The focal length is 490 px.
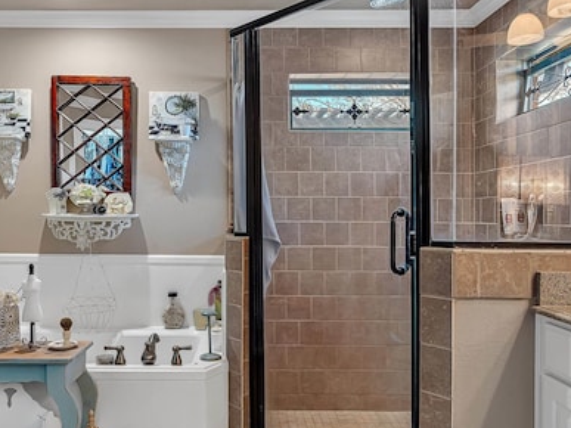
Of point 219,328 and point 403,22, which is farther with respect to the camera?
point 219,328

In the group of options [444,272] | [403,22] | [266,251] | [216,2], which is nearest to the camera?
[444,272]

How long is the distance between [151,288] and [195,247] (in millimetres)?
375

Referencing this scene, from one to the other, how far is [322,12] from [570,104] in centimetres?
115

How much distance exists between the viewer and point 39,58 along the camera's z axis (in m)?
3.22

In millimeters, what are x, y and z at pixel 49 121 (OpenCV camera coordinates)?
(-1462, -578, 3204)

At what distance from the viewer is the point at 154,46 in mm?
3186

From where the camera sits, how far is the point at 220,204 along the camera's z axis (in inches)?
125

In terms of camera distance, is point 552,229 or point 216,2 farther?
point 216,2

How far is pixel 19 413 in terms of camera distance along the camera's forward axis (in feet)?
6.98

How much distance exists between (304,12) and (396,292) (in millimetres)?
1338

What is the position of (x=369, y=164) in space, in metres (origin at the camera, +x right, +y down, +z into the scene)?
(0.45, -0.26, 2.56)

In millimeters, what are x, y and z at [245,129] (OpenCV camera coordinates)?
(-194, -427, 2492)

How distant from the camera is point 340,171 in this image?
275 centimetres

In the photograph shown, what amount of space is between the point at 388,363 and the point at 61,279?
2113 mm

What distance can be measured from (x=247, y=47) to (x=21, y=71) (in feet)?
5.37

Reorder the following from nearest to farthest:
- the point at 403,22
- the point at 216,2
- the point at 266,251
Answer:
1. the point at 403,22
2. the point at 266,251
3. the point at 216,2

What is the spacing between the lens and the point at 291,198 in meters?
2.66

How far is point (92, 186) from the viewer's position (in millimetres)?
3081

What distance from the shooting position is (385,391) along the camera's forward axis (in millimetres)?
2274

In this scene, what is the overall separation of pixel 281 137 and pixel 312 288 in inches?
33.6

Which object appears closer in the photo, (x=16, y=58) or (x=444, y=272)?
(x=444, y=272)

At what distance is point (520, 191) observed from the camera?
5.81 ft
